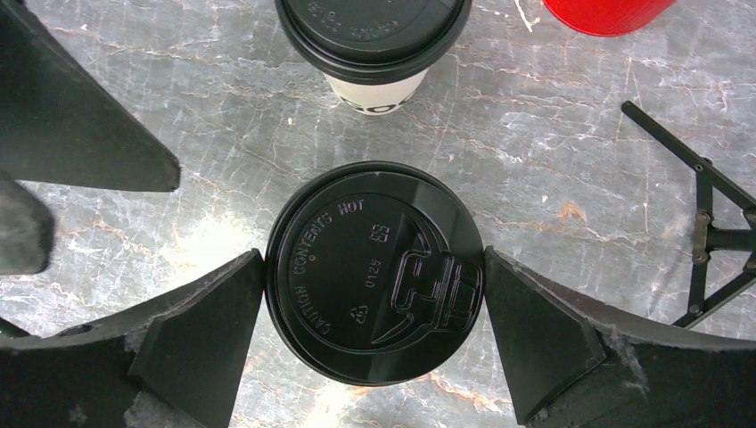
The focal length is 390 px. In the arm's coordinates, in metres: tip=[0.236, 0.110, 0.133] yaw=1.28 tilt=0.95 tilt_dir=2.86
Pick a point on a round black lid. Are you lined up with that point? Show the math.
Round black lid: at (373, 296)
Going straight down, the gripper lands at: (372, 258)
Error right in the picture ≈ 0.001 m
Error up in the picture ≈ -0.013 m
Picture right, in the arm's axes = (cos(yaw), sin(yaw)) = (cos(1.28), sin(1.28)) = (0.287, 0.958)
Picture up, in the arm's axes = (-sin(yaw), cos(yaw)) = (-0.958, 0.287)
Move = error right × picture right + error up × picture up = 0.001 × (0.287, 0.958) + (-0.013) × (-0.958, 0.287) = (0.013, -0.003) m
Target = tip + move = (0.236, 0.110) + (0.013, -0.003) = (0.249, 0.107) m
Distance to move = √(0.013² + (-0.003)²) = 0.013 m
Lined up (within 0.02 m)? 0.013 < 0.02, so yes
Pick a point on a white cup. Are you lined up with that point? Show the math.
White cup: at (373, 100)
Going straight down, the gripper lands at: (372, 258)
Error right in the picture ≈ -0.002 m
Error up in the picture ≈ 0.089 m
Picture right, in the arm's axes = (cos(yaw), sin(yaw)) = (cos(1.28), sin(1.28)) = (0.287, 0.958)
Picture up, in the arm's axes = (-sin(yaw), cos(yaw)) = (-0.958, 0.287)
Move = error right × picture right + error up × picture up = -0.002 × (0.287, 0.958) + 0.089 × (-0.958, 0.287) = (-0.086, 0.024) m
Target = tip + move = (0.236, 0.110) + (-0.086, 0.024) = (0.150, 0.134) m
Distance to move = √((-0.086)² + 0.024²) = 0.089 m
Lined up (within 0.02 m)? 0.089 ≥ 0.02, so no
